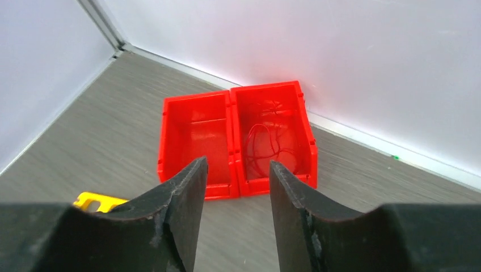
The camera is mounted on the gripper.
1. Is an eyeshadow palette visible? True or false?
False
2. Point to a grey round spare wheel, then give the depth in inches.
I can't tell, because I don't see any grey round spare wheel.
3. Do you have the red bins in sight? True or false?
True
